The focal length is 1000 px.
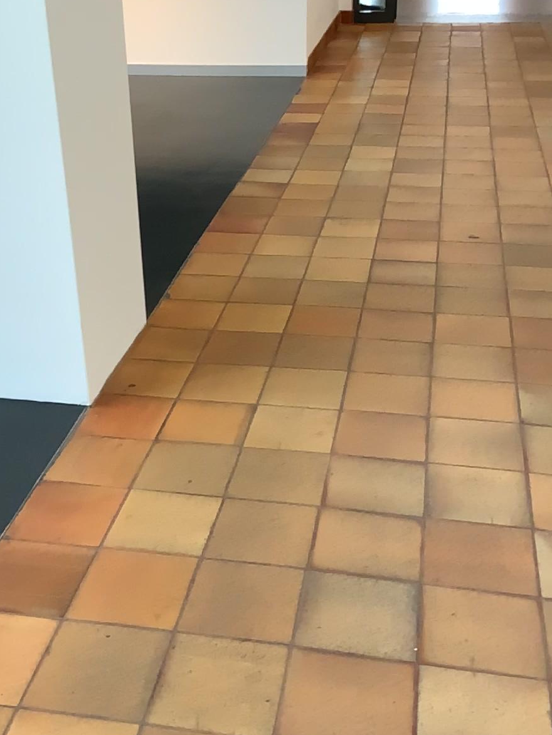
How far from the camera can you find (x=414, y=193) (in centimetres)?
472

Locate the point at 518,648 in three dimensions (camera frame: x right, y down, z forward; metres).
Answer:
(0.49, 0.57, 2.07)

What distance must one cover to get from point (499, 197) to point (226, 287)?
5.14 ft

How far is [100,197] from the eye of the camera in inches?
115

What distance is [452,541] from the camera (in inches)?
93.9

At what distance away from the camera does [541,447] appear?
108 inches

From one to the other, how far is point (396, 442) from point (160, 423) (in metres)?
0.67

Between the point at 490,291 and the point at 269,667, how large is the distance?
2066mm

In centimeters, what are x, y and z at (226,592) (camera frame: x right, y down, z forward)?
(-11, 50, 222)

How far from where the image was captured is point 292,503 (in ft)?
8.27

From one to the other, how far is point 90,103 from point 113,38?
25 cm

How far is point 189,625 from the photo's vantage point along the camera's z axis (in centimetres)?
213

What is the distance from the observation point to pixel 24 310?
2.88 meters

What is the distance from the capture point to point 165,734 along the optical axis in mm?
1867

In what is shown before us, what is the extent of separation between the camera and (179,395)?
303 cm

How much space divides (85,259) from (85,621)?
1.13 m

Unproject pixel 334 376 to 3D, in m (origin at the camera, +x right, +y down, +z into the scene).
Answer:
(0.18, 0.03, 3.12)
